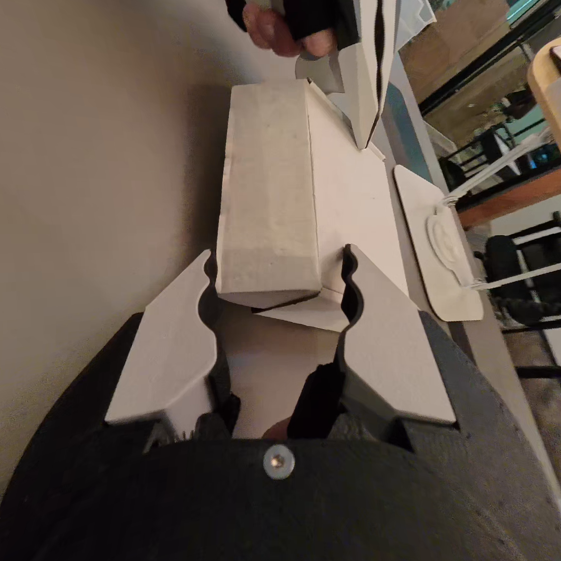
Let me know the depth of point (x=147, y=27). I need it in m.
0.191 metres
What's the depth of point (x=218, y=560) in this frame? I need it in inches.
1.6 inches
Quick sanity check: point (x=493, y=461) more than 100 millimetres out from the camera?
no
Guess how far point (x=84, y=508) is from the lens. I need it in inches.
1.7 inches
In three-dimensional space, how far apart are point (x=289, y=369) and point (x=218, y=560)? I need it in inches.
5.7 inches
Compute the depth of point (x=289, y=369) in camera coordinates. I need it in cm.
18.1 centimetres
